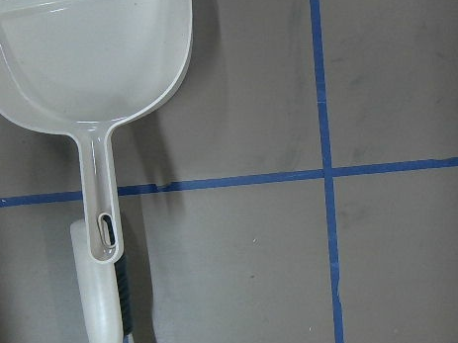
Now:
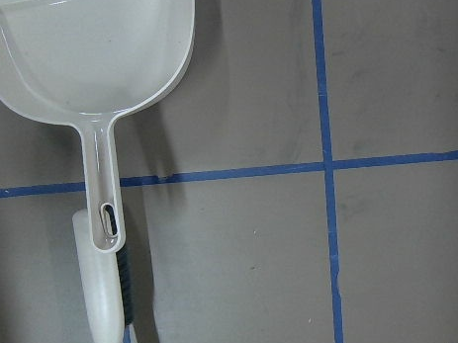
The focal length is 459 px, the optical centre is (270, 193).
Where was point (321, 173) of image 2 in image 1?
[321, 180]
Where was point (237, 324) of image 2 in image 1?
[237, 333]
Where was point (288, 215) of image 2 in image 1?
[288, 223]
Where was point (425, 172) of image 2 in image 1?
[426, 179]
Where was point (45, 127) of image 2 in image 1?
[42, 136]
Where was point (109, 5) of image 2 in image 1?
[106, 13]
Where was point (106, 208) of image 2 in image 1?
[104, 217]
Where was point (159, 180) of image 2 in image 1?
[158, 188]
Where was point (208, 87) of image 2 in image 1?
[206, 95]
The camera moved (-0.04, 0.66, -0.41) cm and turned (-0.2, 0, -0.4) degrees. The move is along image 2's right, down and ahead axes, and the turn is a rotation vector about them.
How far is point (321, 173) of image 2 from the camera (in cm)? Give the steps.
Same point in image 1: (321, 180)
Lens distortion: small
Without the rotation = (321, 180) rotated by (0.2, 0, 0.4) degrees = (321, 179)
Parallax in y = 179 - 173 = 6 px, too small to triangulate
Estimated depth: about 50.5 cm
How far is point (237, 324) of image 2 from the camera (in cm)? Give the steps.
Same point in image 1: (237, 333)
Lens distortion: small
Without the rotation = (237, 333) rotated by (0.2, 0, 0.4) degrees = (236, 331)
Parallax in y = 331 - 324 = 7 px, too small to triangulate
Estimated depth: about 52.4 cm
